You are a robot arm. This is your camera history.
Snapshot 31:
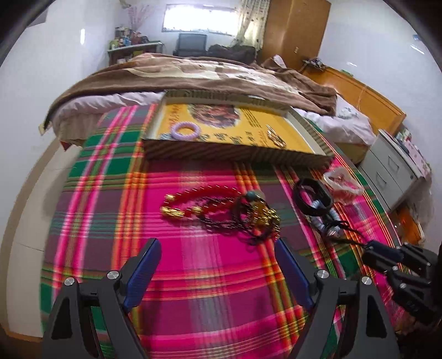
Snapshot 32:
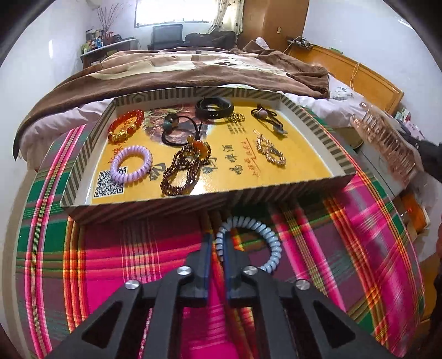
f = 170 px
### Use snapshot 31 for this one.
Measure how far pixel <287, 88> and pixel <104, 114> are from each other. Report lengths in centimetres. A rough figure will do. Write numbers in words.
One hundred twenty-five centimetres

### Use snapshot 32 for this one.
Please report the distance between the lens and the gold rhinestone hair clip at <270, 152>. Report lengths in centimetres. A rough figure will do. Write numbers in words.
Twenty-one centimetres

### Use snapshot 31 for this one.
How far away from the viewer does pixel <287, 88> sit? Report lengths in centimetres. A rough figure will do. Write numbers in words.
One hundred four centimetres

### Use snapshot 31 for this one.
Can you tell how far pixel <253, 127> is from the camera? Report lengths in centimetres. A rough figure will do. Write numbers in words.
Thirty-two centimetres

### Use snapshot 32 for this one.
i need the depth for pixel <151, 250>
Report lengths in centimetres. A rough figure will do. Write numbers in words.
Twelve centimetres

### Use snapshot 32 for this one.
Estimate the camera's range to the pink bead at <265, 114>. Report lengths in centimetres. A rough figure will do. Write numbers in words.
Twenty-six centimetres

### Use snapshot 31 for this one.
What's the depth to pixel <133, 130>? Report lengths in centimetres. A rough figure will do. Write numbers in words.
Twenty-seven centimetres

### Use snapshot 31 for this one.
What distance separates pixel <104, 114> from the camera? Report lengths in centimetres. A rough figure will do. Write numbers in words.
Thirty centimetres

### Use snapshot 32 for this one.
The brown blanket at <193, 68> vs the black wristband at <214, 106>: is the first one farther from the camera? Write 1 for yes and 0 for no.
1

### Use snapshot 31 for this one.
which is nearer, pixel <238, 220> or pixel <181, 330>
Pixel <181, 330>

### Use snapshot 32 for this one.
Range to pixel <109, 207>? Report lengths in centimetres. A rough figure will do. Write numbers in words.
Eleven centimetres

